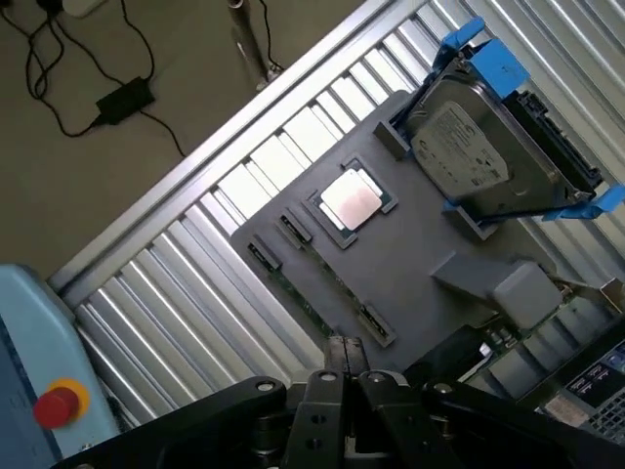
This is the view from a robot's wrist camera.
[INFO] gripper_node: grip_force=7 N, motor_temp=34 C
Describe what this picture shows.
A robot gripper hovers over a grey fixture holding computer parts, including a processor, memory sticks and a hard drive in a blue bracket, on a ribbed metal table.
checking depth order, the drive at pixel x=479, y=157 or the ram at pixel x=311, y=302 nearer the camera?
The drive
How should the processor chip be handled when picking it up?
Hold it gently by its edges and avoid touching the contacts underneath.
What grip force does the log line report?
7 N
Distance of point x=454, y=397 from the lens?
100 millimeters
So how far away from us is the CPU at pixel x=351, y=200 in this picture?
329 millimeters
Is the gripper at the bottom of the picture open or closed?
The gripper is closed, with its fingertips together.
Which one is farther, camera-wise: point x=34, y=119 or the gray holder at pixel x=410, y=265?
Point x=34, y=119
